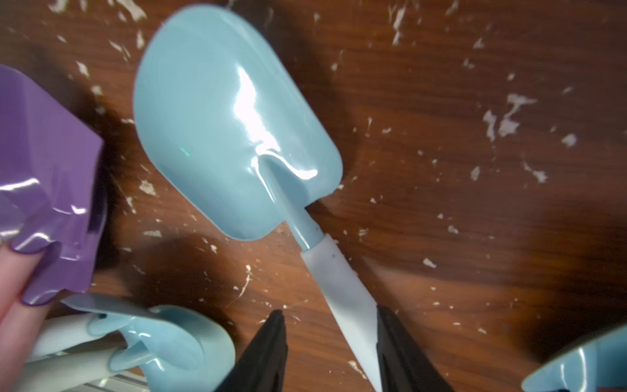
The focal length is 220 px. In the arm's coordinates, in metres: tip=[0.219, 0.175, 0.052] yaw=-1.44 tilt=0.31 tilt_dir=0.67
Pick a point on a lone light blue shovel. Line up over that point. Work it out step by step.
Lone light blue shovel: pixel (230, 129)
Where the gripper would land: (335, 273)
Gap right in the image ≈ -0.050 m
Gap up in the image ≈ 0.077 m
Image right, in the arm's axes = (cos(yaw), sin(yaw)) = (cos(-1.44), sin(-1.44)) = (0.130, -0.991)
Image up, in the arm's axes = (-sin(yaw), cos(yaw)) = (0.991, 0.130)
Move = gap right · image right + gap up · image up = -0.050 · (0.130, -0.991) + 0.077 · (0.991, 0.130) = (0.070, 0.060) m
New position = tip + move = (0.219, 0.175) + (0.070, 0.060) = (0.289, 0.235) m
Distance to move = √(0.070² + 0.060²) = 0.092 m
Lined up already (within 0.02 m)? 0.092 ≥ 0.02, so no
